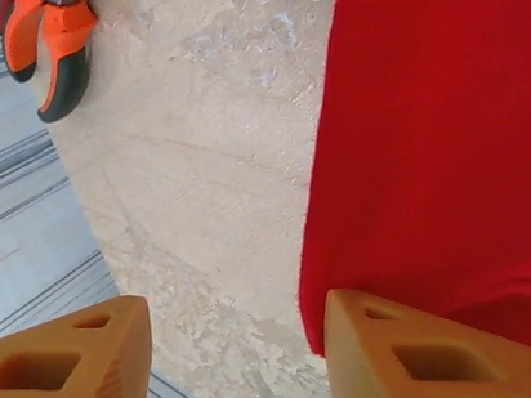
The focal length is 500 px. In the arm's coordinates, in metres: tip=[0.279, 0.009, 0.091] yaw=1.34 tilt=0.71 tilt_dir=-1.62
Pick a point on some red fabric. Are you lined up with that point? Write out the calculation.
Red fabric: at (480, 178)
Where the gripper would land if lowered vertically: (410, 137)
Offset right in the picture ≈ 0.023 m
Offset up in the picture ≈ 0.010 m, ignoring height (the point only appears below the landing spot because of the viewpoint)
Picture right, in the arm's axes = (cos(yaw), sin(yaw)) = (cos(1.34), sin(1.34)) = (0.229, 0.973)
Picture up, in the arm's axes = (-sin(yaw), cos(yaw)) = (-0.973, 0.229)
Move = offset right · picture right + offset up · picture up = 0.023 · (0.229, 0.973) + 0.010 · (-0.973, 0.229) = (-0.004, 0.025) m
Target = tip + move = (0.279, 0.009) + (-0.004, 0.025) = (0.275, 0.034) m
Length of the move = √((-0.004)² + 0.025²) = 0.025 m
Lined up (within 0.02 m)? 0.025 ≥ 0.02, so no
